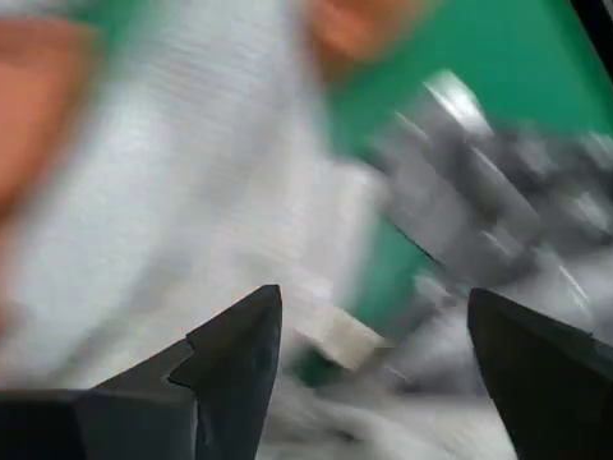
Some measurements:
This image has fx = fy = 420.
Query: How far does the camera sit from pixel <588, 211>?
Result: 21 cm
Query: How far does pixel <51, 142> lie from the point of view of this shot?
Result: 21 cm
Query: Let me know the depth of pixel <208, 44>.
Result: 20 cm
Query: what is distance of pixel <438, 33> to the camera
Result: 25 cm
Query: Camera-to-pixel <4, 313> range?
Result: 18 cm
